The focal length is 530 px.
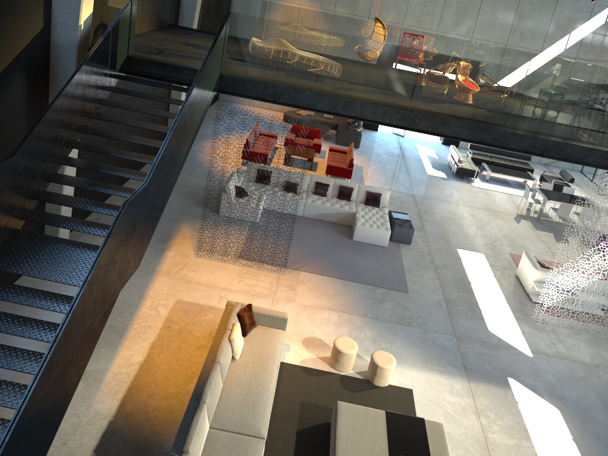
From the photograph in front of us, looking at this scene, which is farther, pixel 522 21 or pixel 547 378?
pixel 522 21

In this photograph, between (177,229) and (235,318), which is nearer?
(235,318)

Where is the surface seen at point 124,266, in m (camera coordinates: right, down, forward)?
(-2.17, 0.46, 6.59)

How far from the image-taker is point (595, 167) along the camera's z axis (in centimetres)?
959

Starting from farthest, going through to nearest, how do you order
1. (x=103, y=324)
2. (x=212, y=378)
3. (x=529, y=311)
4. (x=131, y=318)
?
1. (x=529, y=311)
2. (x=131, y=318)
3. (x=212, y=378)
4. (x=103, y=324)

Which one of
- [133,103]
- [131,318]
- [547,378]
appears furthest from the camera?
[133,103]

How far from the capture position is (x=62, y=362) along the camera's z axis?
17.7 ft

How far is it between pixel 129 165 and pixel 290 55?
6927mm

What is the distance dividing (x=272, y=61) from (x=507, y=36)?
9.96 metres

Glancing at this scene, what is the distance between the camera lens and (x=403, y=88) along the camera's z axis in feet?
45.3

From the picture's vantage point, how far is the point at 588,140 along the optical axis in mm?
10852

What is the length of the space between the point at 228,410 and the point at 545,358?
6186 millimetres

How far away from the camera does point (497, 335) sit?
1067 cm

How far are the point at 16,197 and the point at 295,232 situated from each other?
6880 millimetres

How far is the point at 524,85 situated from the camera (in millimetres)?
20327

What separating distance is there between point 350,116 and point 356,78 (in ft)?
19.4

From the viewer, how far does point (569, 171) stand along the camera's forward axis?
2228 cm

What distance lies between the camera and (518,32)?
799 inches

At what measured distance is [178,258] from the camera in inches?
432

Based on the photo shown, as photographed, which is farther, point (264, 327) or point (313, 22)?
point (313, 22)

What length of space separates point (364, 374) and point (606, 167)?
18.7ft

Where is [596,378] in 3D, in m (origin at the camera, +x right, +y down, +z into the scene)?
(5.25, 2.66, 10.05)

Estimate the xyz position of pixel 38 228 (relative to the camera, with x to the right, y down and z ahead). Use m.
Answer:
(-4.76, 0.00, 9.68)
